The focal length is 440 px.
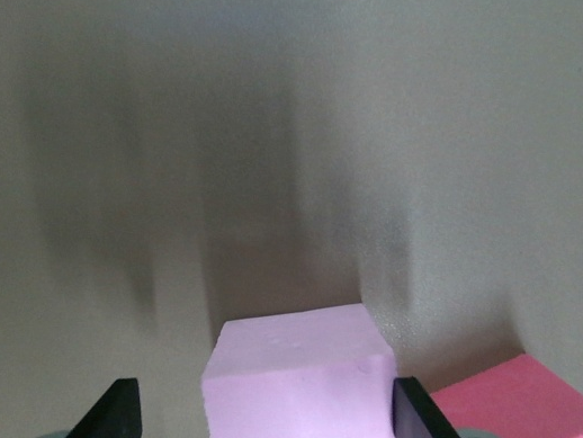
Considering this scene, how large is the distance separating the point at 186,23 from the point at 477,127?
131 millimetres

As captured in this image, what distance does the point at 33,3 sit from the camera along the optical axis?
18.3 cm

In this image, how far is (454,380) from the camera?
195 mm

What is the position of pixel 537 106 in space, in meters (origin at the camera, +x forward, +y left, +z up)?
(0.185, -0.106, 0.048)

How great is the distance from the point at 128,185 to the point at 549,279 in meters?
0.190

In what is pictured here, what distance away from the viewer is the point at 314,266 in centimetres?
19.1

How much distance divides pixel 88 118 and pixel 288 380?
137 millimetres

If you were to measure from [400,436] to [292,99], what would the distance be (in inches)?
5.26

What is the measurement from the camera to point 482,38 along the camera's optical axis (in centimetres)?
18.2

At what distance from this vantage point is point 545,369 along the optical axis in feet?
0.586

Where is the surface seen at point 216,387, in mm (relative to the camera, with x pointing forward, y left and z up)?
(131, 23, -51)

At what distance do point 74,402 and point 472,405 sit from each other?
17.5 centimetres

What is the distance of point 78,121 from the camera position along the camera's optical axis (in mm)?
187

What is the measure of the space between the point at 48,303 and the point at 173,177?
3.16 inches

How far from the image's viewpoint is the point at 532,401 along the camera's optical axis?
163 millimetres

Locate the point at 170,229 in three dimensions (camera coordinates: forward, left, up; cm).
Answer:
(19.1, 5.3, -0.4)

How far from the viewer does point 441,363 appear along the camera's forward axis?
0.638 feet

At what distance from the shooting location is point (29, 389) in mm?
198
